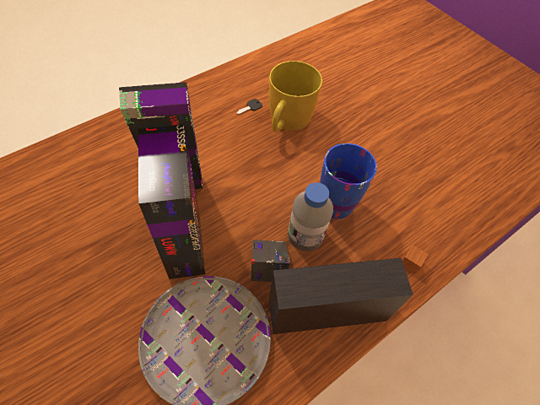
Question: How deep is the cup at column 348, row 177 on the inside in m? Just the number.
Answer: 0.099

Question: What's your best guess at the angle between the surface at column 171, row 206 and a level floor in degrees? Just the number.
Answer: 90

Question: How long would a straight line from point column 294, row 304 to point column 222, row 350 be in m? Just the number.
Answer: 0.129

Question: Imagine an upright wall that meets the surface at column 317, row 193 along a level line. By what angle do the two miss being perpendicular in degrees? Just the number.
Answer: 0

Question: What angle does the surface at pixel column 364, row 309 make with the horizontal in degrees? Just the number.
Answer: 90

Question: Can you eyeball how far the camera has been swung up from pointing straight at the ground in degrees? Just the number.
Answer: 33

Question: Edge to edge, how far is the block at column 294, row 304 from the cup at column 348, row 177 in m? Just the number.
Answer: 0.106

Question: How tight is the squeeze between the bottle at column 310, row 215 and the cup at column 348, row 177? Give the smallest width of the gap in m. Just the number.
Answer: 0.013

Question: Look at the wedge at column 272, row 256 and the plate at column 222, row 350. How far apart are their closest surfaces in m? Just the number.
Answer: 0.017

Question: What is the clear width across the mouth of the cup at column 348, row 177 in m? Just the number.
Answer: 0.067

